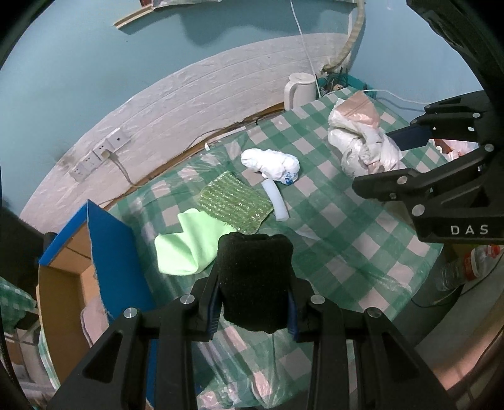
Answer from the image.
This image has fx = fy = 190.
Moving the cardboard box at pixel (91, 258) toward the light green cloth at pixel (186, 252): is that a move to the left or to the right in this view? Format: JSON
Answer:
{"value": "right"}
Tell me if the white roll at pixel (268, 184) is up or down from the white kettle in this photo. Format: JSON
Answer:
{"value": "down"}
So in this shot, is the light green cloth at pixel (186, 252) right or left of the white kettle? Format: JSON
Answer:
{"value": "left"}
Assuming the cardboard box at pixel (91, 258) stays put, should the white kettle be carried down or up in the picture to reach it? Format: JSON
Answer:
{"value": "down"}
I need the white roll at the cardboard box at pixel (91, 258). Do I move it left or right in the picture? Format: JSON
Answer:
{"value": "left"}
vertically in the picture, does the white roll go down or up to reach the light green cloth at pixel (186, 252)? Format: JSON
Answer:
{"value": "down"}
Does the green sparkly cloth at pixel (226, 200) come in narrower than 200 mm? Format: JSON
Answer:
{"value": true}
